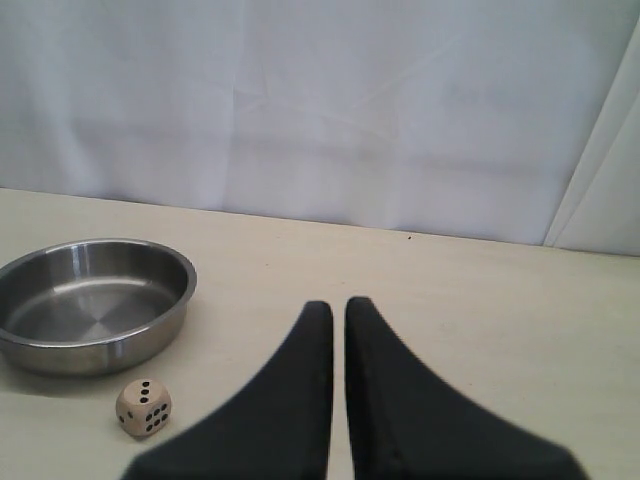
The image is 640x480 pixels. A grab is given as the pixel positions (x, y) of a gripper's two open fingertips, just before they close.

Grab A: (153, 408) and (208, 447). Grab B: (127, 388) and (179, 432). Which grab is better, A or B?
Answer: B

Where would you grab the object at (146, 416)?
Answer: [[111, 393], [178, 439]]

